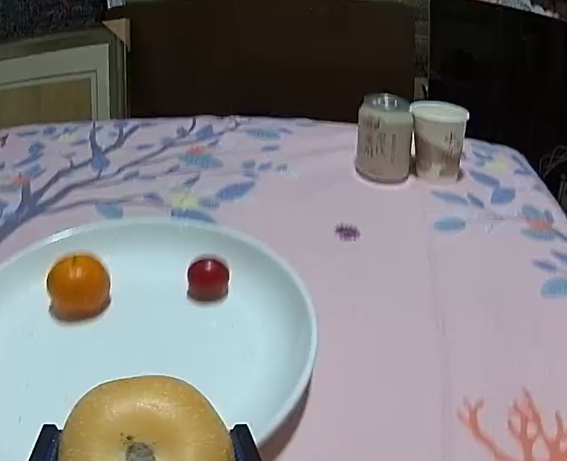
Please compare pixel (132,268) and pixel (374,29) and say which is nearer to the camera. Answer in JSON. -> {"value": "pixel (132,268)"}
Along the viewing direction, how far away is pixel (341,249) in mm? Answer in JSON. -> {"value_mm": 451}
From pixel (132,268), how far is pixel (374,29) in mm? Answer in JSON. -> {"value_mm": 1149}
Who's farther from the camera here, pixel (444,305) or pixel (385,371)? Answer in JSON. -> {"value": "pixel (444,305)"}
